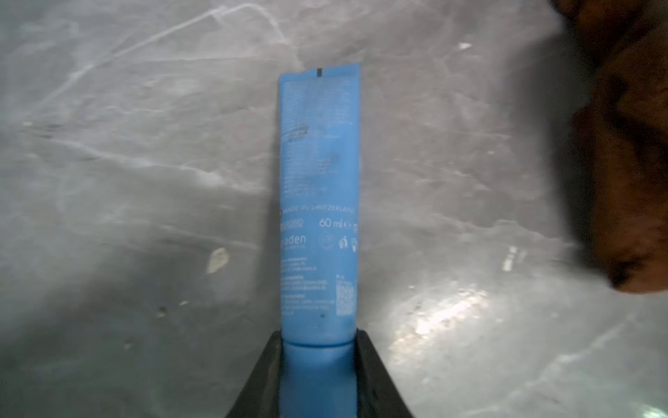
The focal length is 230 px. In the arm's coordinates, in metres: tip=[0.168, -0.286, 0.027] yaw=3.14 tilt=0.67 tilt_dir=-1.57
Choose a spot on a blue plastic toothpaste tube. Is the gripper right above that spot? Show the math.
Blue plastic toothpaste tube: at (318, 93)
Where the gripper would land: (325, 341)
Gap right in the picture ≈ -0.002 m
Gap up in the picture ≈ 0.102 m
Picture right, in the arm's axes = (cos(yaw), sin(yaw)) = (cos(3.14), sin(3.14)) = (-1.000, 0.002)
Picture up, in the arm's axes = (-sin(yaw), cos(yaw)) = (-0.002, -1.000)
Move = gap right * picture right + gap up * picture up = -0.002 * (-1.000, 0.002) + 0.102 * (-0.002, -1.000) = (0.002, -0.102) m
Target = tip + move = (0.168, -0.286) + (0.002, -0.102) = (0.170, -0.388) m
Distance to move = sqrt(0.002^2 + (-0.102)^2) = 0.102 m
Lined up (within 0.02 m)? 0.102 >= 0.02, so no
